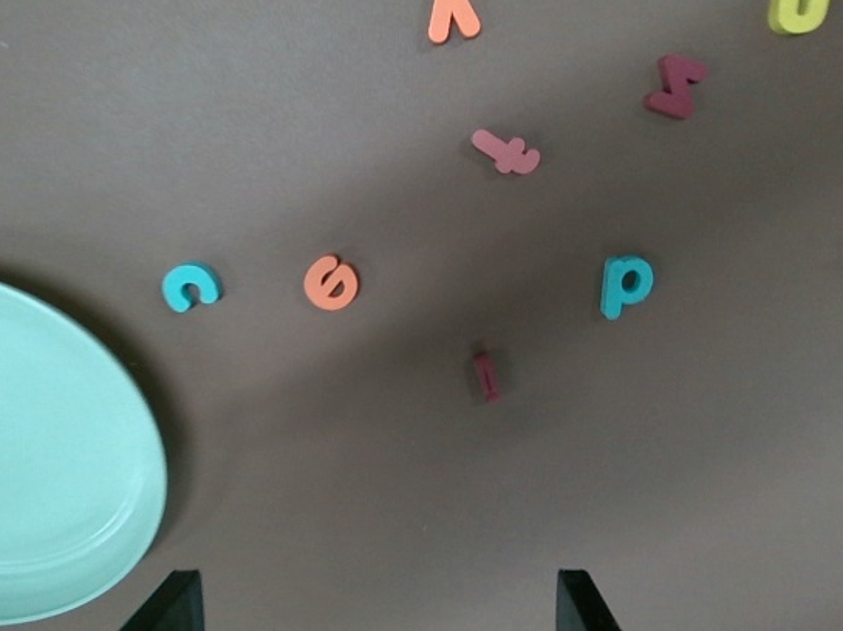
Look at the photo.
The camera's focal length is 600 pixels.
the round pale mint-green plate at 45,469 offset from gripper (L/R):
18.6 centimetres to the left
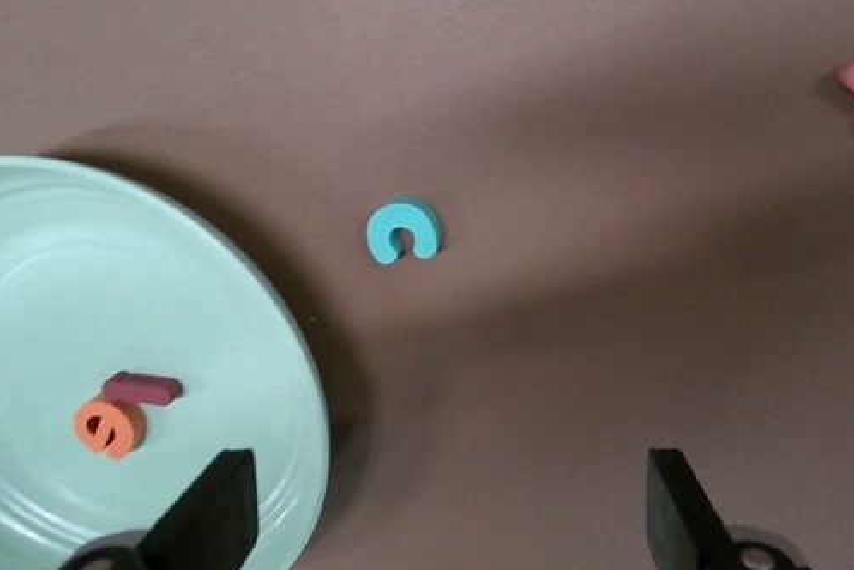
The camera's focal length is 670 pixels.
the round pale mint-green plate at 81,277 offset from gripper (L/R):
14.8 centimetres to the left
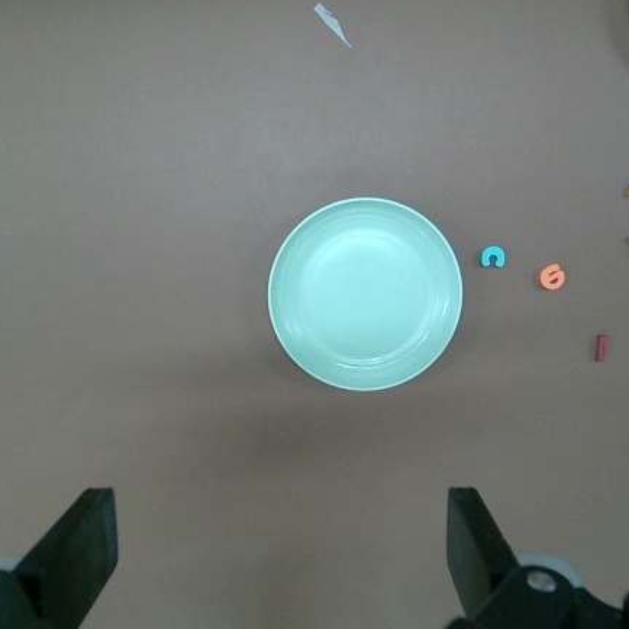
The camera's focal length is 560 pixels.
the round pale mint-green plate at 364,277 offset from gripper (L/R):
5.7 centimetres to the right
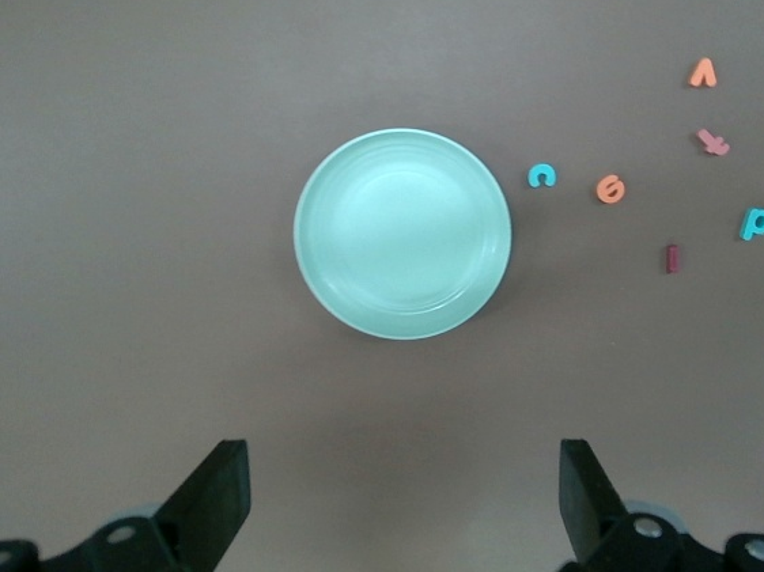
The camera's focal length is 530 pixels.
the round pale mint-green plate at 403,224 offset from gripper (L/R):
2.5 centimetres to the left
